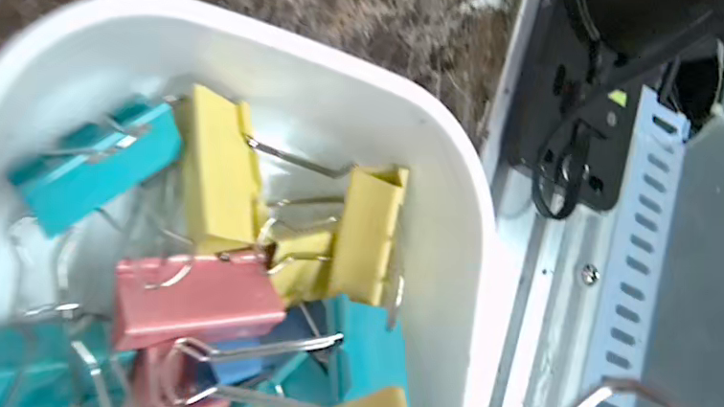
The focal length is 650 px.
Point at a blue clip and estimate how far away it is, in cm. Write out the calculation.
Location: (117, 151)
Endpoints: (81, 128), (122, 194)
Apparent span = √((122 - 81)² + (194 - 128)²) = 78 px
Physical span ≈ 2.4 cm
Depth = focal length × physical span / apparent span = 650 × 2.4 / 78 = 20.0 cm
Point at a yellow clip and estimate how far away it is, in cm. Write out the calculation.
Location: (219, 159)
Endpoints: (217, 94), (227, 249)
Apparent span = √((227 - 217)² + (249 - 94)²) = 155 px
Physical span ≈ 5.0 cm
Depth = focal length × physical span / apparent span = 650 × 5.0 / 155 = 21.0 cm
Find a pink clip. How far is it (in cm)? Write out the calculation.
Location: (213, 299)
Endpoints: (115, 306), (275, 289)
Apparent span = √((275 - 115)² + (306 - 289)²) = 161 px
Physical span ≈ 4.9 cm
Depth = focal length × physical span / apparent span = 650 × 4.9 / 161 = 19.8 cm
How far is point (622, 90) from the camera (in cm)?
32.8
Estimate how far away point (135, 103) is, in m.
0.222
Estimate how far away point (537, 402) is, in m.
0.300
